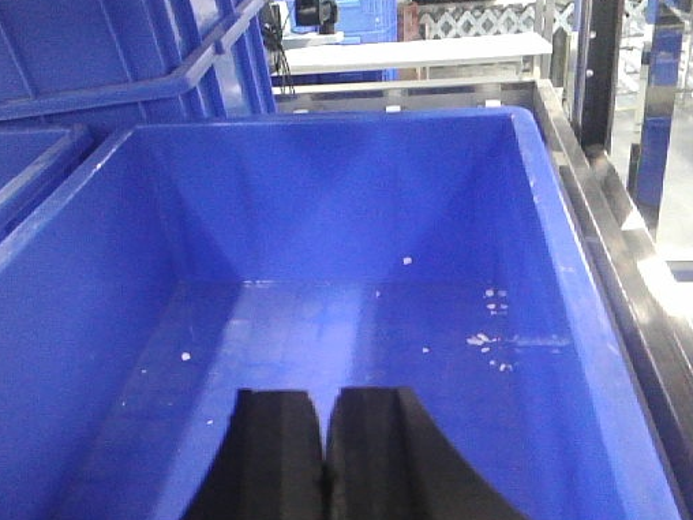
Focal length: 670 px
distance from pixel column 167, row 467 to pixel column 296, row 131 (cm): 28
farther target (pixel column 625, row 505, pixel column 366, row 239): pixel column 366, row 239
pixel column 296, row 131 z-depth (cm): 56
